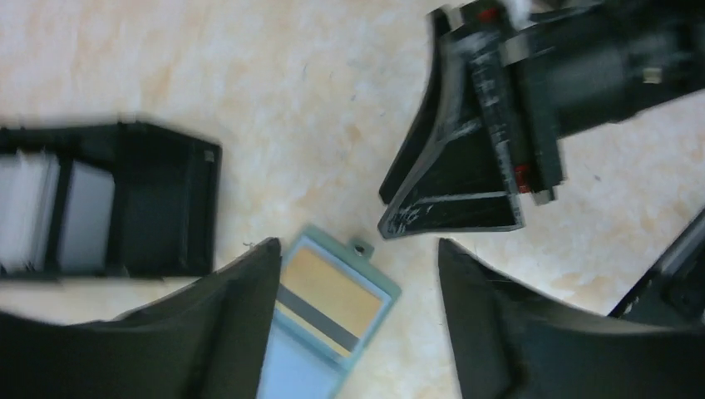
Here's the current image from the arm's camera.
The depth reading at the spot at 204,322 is 8.9cm.
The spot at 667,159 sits 34.4cm from the camera.
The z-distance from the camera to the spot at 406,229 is 20.9cm.
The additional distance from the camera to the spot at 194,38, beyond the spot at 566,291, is 6.4cm.
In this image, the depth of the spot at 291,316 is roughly 29.9cm.
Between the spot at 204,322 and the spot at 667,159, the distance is 42.9cm.
